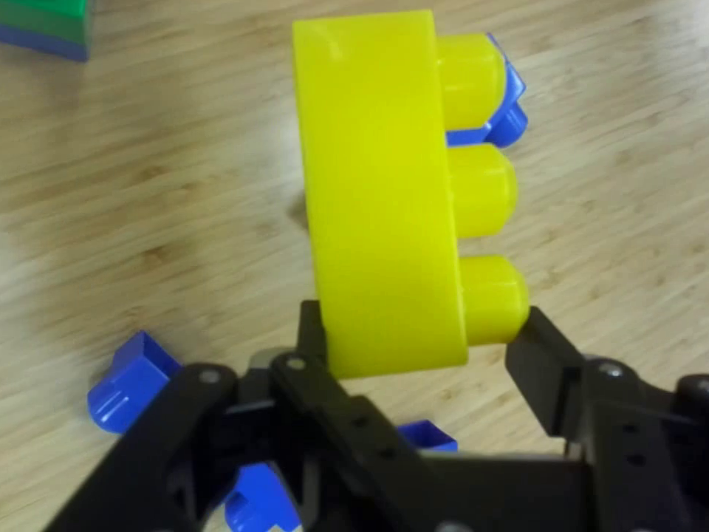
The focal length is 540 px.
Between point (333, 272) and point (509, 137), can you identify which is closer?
point (333, 272)

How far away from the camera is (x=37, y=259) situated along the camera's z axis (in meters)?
0.226

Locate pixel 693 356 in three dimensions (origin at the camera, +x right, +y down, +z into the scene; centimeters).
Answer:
(27.1, 7.3, 44.9)

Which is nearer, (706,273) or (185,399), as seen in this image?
(185,399)

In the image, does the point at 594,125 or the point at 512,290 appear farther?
the point at 594,125

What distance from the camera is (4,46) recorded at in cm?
20.9

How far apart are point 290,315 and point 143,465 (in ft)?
0.645

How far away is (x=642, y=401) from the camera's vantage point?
0.370 feet

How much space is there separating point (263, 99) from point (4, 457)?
0.201 meters

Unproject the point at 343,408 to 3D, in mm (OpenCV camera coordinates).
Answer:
(-2, 26, 98)

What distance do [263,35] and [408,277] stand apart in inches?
6.77

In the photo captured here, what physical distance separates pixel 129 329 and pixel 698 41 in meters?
0.408

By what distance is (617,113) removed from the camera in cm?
36.2

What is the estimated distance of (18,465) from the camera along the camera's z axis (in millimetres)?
236

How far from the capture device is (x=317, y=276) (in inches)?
5.29

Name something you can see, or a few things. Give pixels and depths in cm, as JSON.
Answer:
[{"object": "yellow block", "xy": [382, 199], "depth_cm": 13.3}]

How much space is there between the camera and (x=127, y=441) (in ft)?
0.304

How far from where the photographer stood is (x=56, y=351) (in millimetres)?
235
